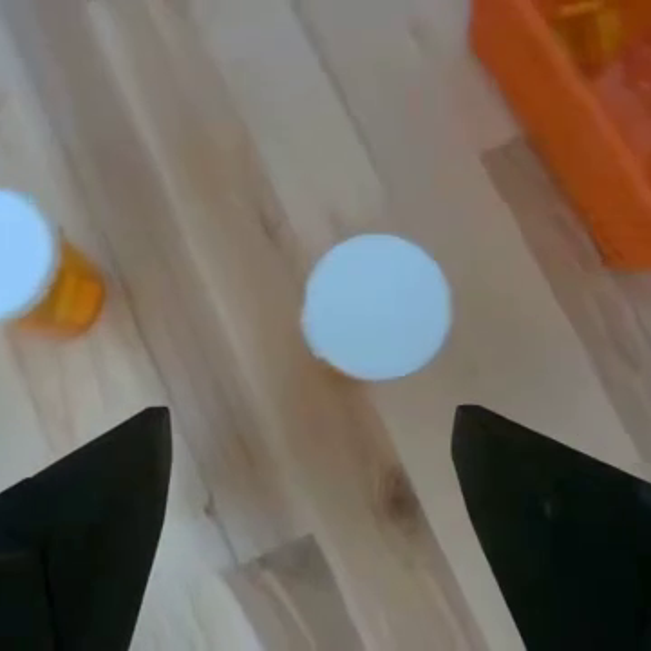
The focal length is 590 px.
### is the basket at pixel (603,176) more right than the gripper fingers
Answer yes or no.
Yes.

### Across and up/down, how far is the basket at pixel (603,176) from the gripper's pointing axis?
Right by 11.2 cm, then up by 3.6 cm.

